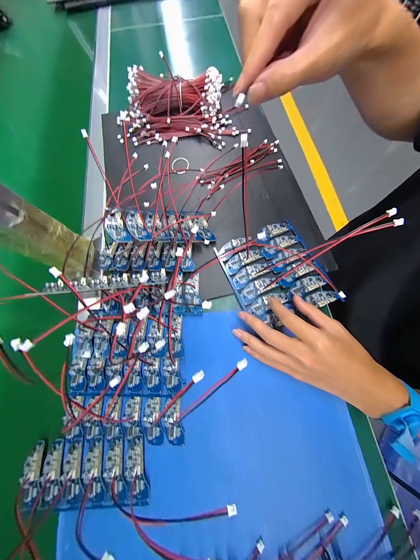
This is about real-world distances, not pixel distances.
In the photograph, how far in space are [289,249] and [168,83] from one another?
1.421 ft

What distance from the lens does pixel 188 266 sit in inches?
11.00

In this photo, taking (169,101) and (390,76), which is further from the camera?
(169,101)

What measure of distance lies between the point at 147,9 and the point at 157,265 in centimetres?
94.7

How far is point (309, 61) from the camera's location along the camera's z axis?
135 mm

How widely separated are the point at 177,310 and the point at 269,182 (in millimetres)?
291

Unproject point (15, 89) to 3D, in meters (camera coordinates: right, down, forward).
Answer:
(-0.731, -0.719, 0.669)

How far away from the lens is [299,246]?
0.29 metres

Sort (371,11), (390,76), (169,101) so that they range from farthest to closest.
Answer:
1. (169,101)
2. (390,76)
3. (371,11)

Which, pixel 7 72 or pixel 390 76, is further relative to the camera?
pixel 7 72

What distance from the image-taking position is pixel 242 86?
0.14 metres

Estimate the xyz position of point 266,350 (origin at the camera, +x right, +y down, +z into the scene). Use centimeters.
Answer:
(7.1, 8.8, 22.2)

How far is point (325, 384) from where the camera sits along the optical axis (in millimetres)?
207

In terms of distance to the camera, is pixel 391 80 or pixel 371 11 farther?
pixel 391 80

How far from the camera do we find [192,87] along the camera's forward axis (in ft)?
1.24

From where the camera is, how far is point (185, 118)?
37.8 cm

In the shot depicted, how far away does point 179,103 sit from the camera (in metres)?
0.40

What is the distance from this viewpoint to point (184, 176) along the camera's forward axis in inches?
14.61

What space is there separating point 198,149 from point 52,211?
926mm

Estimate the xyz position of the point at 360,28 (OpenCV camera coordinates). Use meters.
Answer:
(0.112, -0.187, 0.132)

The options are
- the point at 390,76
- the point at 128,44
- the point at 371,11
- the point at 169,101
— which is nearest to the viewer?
the point at 371,11

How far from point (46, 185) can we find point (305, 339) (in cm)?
122.6

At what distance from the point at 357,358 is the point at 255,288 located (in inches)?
5.57
